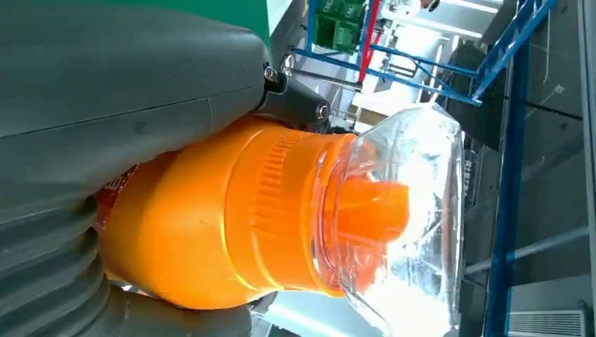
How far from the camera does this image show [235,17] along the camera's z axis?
62.0 centimetres
